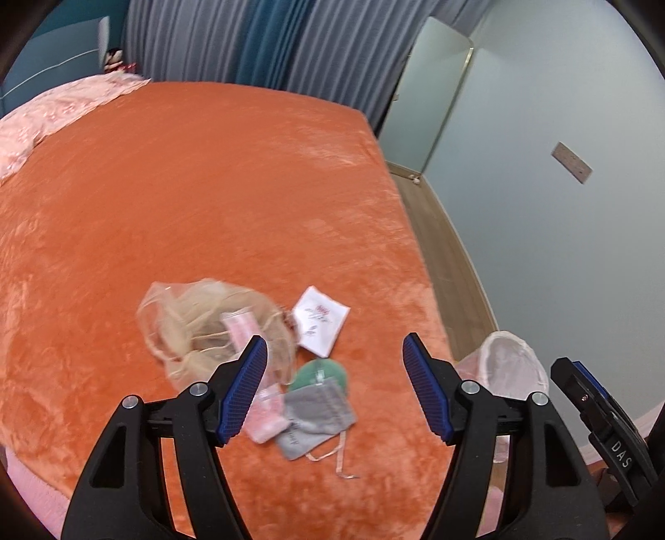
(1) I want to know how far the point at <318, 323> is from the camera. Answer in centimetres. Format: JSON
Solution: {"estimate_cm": 31.6}
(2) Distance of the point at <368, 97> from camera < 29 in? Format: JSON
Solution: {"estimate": false}
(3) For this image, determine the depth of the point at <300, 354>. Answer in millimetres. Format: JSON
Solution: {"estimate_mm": 309}
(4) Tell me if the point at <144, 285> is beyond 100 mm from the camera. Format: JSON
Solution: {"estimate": true}
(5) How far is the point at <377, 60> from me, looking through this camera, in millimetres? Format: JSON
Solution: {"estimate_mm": 1332}
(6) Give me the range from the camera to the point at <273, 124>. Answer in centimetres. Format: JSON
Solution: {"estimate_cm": 76.3}
